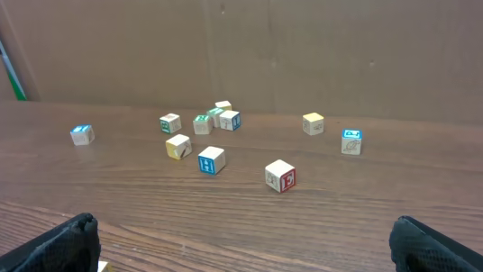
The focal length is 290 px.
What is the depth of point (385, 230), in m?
0.328
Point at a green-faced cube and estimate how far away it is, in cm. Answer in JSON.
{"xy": [203, 122], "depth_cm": 57.4}
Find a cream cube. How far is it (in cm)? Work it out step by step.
Position in the image: (211, 157)
Edge pixels: (198, 160), (225, 160)
Apparent span = 225 − 198 = 27 px
True span ≈ 4.2 cm
Distance from the camera = focal length × true span ÷ apparent span = 290 × 4.2 ÷ 27 = 45.1 cm
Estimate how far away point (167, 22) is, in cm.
65.7
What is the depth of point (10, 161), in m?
0.545
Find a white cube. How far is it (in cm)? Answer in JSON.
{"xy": [83, 132], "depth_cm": 57.3}
